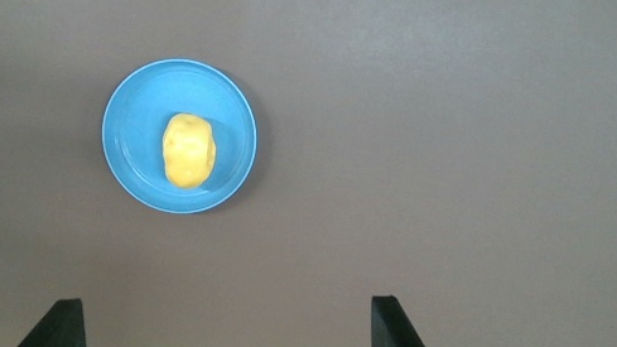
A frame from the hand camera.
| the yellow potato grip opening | 0.062 metres |
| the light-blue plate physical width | 0.198 metres |
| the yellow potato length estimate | 0.089 metres |
